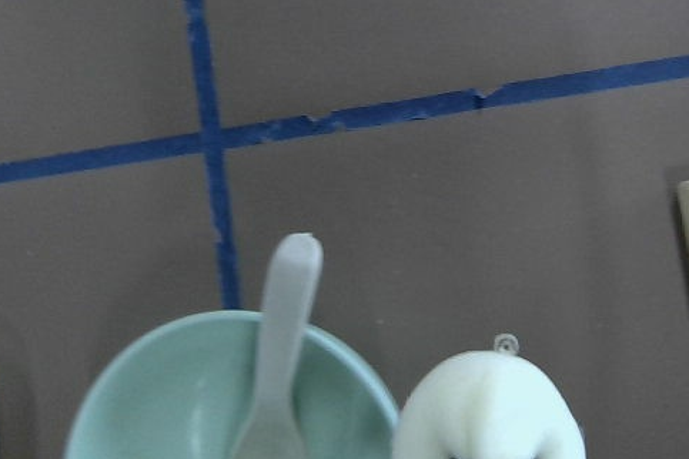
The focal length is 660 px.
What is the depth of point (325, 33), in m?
0.31
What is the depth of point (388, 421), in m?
0.25
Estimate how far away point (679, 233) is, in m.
0.29
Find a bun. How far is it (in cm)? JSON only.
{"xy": [487, 416], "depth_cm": 20.8}
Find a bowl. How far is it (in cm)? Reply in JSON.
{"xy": [140, 416], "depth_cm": 26.8}
